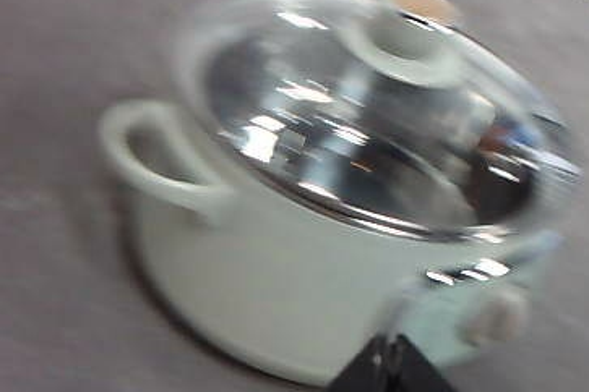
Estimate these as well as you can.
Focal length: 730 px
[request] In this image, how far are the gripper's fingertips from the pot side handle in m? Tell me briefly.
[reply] Right now, the pot side handle is 0.216 m from the gripper tips.
